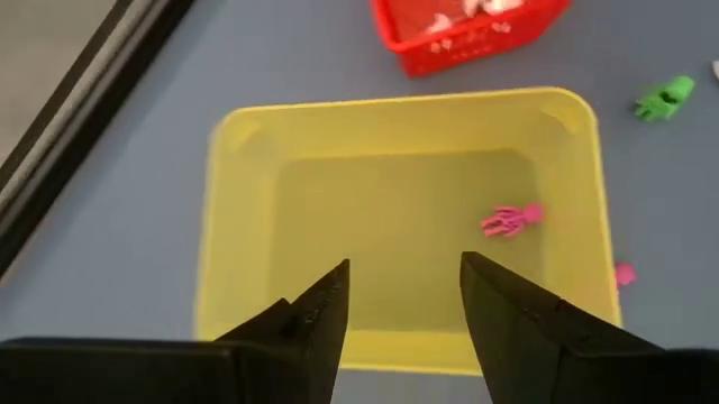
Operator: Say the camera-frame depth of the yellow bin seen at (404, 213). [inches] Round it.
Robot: 9 inches.
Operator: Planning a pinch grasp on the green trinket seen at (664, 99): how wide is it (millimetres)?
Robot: 18 millimetres.
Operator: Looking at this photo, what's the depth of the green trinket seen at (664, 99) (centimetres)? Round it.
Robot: 20 centimetres.
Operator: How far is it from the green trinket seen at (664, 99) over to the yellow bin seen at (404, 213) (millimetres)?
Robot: 157 millimetres.
